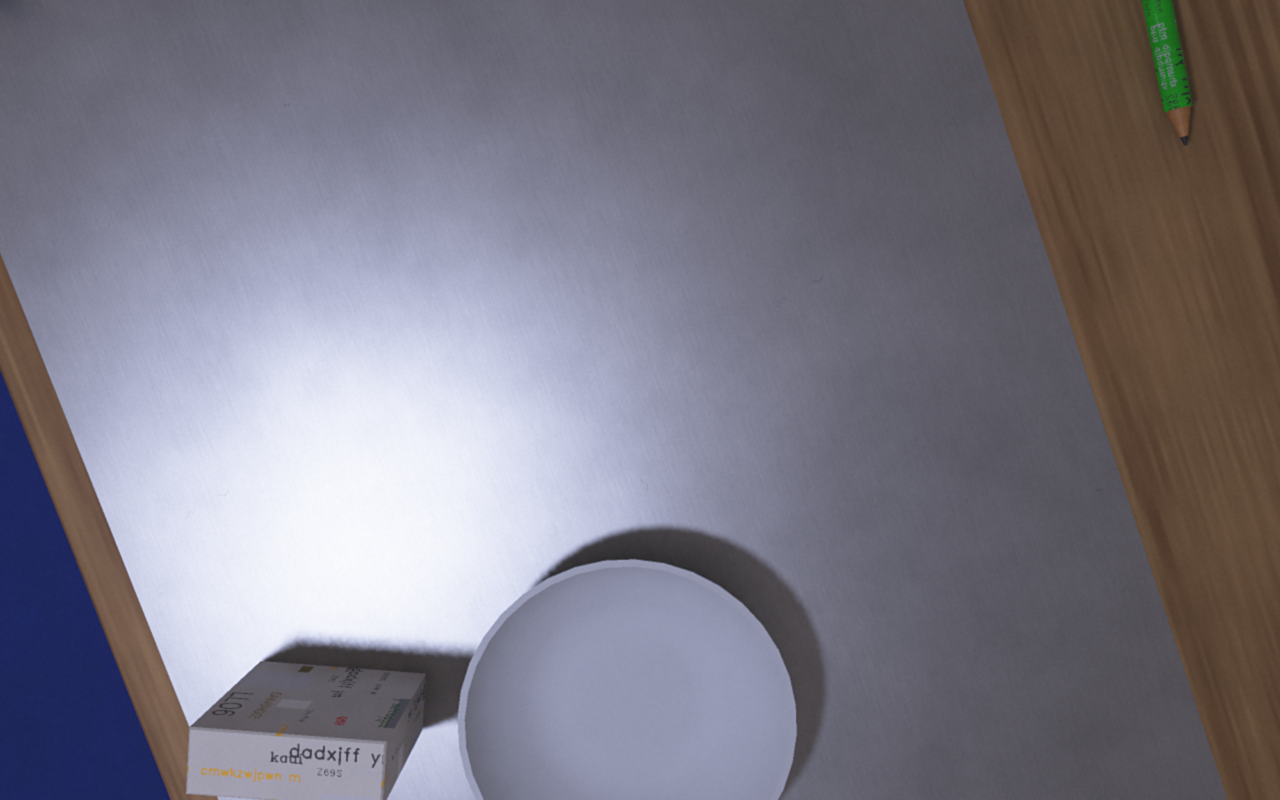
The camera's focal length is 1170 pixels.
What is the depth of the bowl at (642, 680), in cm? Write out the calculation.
Real size ≈ 13.6 cm
Edges: (464, 680), (789, 680)
Size in the image = 789 − 464 = 325 px
Distance = focal length × real size ÷ size in the image = 1170 × 13.6 ÷ 325 = 49.0 cm
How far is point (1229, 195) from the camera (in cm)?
50.8
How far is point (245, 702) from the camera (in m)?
0.469
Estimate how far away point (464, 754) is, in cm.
48.8
